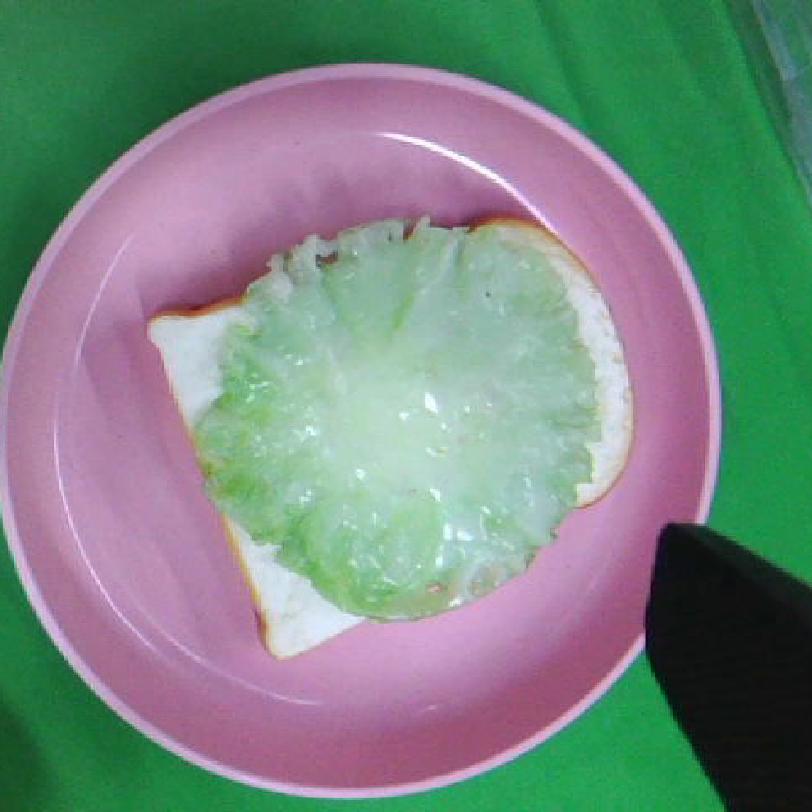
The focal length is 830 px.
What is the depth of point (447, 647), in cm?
26.9
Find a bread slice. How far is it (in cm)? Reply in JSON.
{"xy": [295, 616], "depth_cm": 24.5}
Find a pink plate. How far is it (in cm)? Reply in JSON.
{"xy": [396, 709], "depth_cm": 26.2}
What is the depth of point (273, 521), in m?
0.237
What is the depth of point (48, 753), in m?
0.264
